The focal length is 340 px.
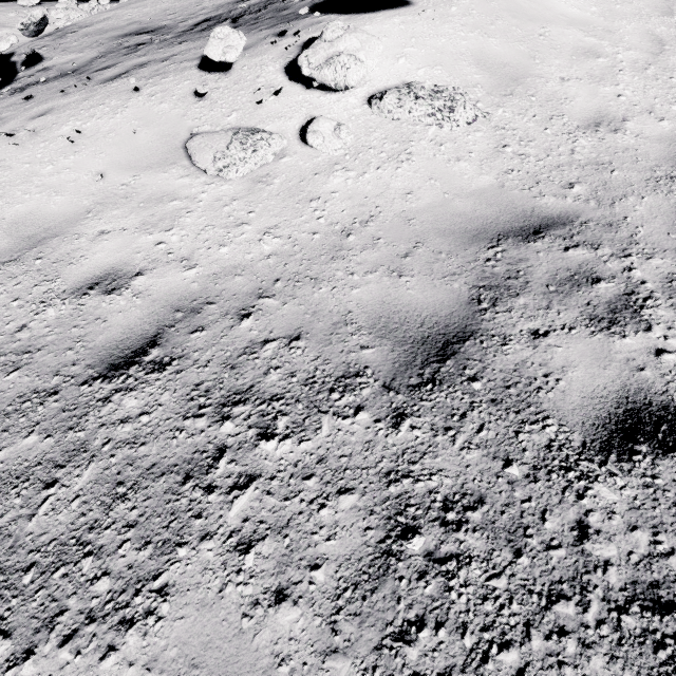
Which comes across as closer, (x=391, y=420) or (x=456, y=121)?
(x=391, y=420)

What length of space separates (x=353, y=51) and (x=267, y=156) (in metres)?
1.77

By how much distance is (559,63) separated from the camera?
4484mm

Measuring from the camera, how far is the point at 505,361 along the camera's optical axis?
2.16 metres

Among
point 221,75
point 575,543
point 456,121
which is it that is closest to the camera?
point 575,543

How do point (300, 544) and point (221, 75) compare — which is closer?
point (300, 544)

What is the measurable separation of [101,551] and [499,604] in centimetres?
183

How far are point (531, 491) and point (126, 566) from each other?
77.7 inches

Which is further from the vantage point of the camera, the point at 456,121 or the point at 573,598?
the point at 456,121

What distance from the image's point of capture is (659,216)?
3.03 m

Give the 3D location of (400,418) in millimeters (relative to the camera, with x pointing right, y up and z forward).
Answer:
(365, -469, 1961)

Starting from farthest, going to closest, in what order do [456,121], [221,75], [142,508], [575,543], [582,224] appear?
[221,75] → [456,121] → [582,224] → [142,508] → [575,543]

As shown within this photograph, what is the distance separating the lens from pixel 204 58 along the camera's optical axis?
5445 millimetres

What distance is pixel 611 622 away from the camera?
1325 mm

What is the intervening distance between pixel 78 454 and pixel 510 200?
163 inches

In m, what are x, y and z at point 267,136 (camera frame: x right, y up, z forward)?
(-0.79, 2.27, 3.81)

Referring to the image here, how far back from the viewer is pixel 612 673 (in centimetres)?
124

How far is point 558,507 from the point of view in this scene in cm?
160

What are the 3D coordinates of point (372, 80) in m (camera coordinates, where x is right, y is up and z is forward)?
(0.44, 3.32, 4.37)

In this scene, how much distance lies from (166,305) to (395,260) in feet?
6.55

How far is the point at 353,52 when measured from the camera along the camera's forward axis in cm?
410

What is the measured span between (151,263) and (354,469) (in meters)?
2.73

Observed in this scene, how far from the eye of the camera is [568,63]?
4.50 metres
